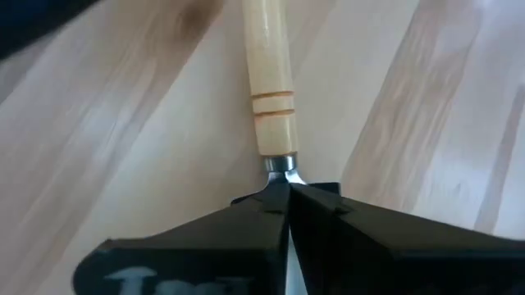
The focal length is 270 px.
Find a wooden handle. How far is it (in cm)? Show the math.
Position in the image: (265, 20)
Edges: (249, 79), (291, 74)
Size in pixels = √((291 − 249)² + (79 − 74)²) = 42 px
True size ≈ 1.7 cm
Distance = focal length × true size ÷ size in pixels = 270 × 1.7 ÷ 42 = 10.9 cm
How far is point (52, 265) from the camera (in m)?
0.09
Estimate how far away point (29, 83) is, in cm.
9.6
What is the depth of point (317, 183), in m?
0.13
